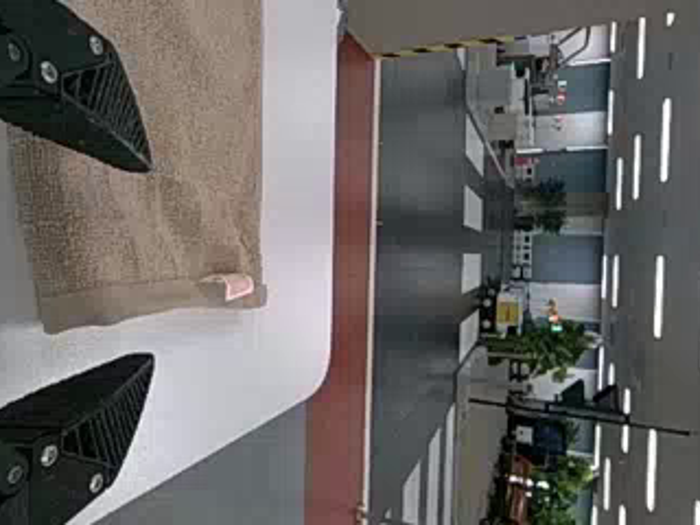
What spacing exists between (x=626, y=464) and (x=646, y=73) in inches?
287.66

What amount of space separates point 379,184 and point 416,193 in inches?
39.52

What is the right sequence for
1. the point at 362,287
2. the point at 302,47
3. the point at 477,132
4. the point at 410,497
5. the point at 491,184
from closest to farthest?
the point at 302,47 < the point at 362,287 < the point at 410,497 < the point at 477,132 < the point at 491,184

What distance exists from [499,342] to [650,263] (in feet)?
9.336

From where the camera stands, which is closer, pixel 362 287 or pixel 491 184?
pixel 362 287

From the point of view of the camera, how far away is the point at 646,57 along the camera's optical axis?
8.935 meters

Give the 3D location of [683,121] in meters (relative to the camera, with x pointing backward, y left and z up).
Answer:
(-6.648, -4.553, 1.933)

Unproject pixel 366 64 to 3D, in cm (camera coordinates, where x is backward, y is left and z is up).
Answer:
(-290.3, -9.6, 121.3)

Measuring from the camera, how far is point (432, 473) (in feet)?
16.295

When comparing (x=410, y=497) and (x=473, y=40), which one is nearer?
(x=473, y=40)

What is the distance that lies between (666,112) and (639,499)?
20.466 ft

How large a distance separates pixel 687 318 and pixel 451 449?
3409 mm

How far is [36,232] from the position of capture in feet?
0.636

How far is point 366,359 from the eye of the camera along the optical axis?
308.0cm

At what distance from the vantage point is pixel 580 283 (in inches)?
548.13

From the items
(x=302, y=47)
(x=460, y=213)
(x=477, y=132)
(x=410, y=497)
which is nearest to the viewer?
(x=302, y=47)

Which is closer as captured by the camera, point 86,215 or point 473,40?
point 86,215

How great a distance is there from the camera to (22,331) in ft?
0.629

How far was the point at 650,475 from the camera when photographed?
7.504m

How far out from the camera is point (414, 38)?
8.464 feet

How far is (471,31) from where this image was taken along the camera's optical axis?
2496 millimetres

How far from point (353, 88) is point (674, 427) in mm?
6525

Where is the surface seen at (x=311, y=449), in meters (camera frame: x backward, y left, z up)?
(-2.372, 0.195, -0.937)
